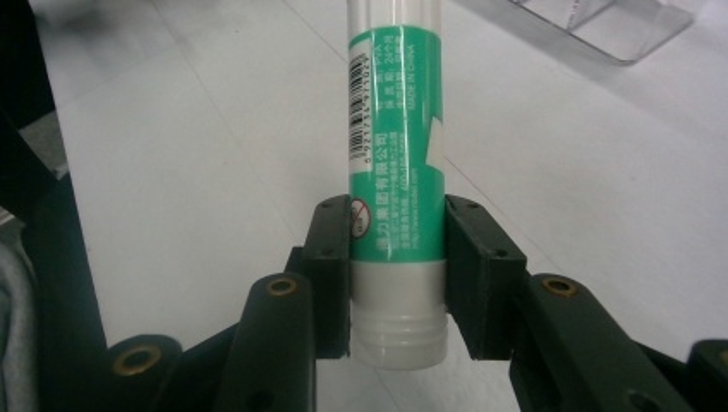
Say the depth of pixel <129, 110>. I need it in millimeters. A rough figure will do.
Approx. 276 mm.

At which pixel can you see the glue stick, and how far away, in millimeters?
<395, 163>, 85 mm

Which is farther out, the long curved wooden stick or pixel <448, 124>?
Not in this picture.

